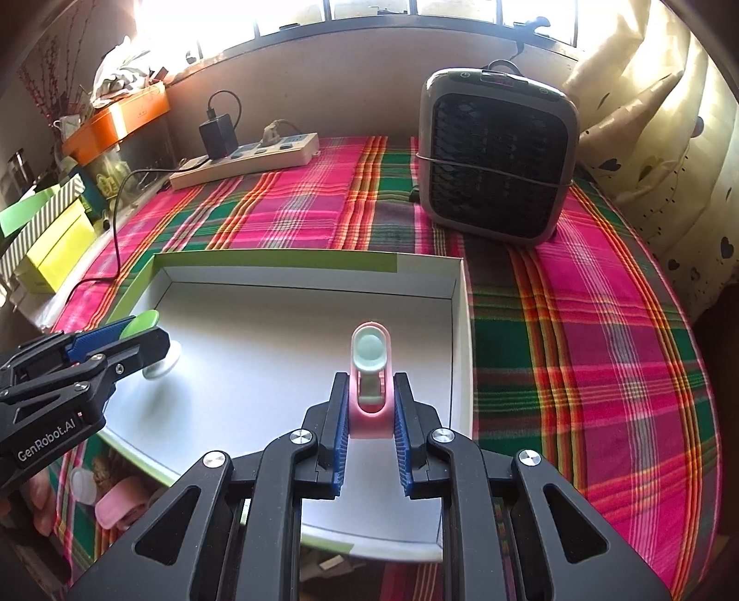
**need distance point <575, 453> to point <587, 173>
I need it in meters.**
I'd say 0.438 m.

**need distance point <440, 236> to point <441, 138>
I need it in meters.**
I'd say 0.080 m.

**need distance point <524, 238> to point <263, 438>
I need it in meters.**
I'd say 0.221 m.

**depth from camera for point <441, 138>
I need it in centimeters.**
Close to 16.5 cm.

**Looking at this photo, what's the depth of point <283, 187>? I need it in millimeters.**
Somewhere near 301 mm.

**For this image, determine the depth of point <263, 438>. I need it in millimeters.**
Somewhere near 132 mm.

